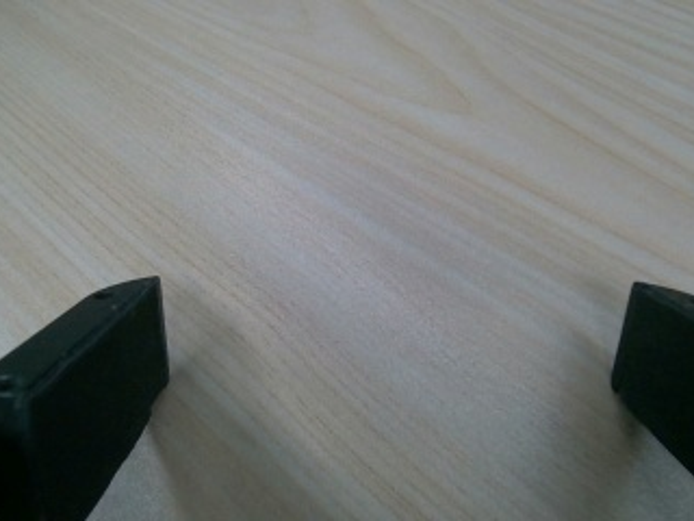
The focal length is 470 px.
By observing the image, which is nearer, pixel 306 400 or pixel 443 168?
pixel 306 400

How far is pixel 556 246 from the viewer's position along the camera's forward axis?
0.113 meters

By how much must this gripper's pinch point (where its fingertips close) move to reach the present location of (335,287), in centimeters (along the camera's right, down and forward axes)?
(-1.0, 0.0, -0.5)

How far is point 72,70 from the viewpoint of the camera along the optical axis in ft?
0.456

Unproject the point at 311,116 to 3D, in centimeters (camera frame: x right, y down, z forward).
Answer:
(-1.0, -4.0, 13.1)

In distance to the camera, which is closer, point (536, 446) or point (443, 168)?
point (536, 446)

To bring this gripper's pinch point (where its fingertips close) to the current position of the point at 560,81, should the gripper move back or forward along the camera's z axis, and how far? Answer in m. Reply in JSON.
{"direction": "forward", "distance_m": 0.025}

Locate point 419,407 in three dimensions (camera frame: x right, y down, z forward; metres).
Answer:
(0.015, 0.030, 0.095)

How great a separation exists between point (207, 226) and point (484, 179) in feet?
0.233

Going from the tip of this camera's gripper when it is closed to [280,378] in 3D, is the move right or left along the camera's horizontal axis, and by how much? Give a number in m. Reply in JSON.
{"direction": "left", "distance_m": 0.021}

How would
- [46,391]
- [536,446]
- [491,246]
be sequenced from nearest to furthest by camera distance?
[46,391]
[536,446]
[491,246]

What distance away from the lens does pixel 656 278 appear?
0.358 feet

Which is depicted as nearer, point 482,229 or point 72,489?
point 72,489

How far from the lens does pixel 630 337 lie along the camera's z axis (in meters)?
0.081

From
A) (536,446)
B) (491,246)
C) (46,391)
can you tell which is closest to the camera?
(46,391)

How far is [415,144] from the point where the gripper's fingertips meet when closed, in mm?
42

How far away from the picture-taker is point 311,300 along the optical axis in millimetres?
106

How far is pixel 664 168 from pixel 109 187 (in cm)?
14.4

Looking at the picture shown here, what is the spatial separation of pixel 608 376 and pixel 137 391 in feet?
0.298

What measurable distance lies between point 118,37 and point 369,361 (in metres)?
0.127

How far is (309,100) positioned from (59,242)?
74 mm

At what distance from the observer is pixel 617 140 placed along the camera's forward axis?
0.420ft

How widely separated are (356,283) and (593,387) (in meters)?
0.054

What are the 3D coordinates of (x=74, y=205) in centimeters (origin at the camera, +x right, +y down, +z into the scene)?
(-6.8, -1.4, 11.7)

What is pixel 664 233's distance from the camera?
0.376ft

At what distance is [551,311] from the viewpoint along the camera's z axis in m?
0.105

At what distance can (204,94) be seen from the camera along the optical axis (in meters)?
0.134
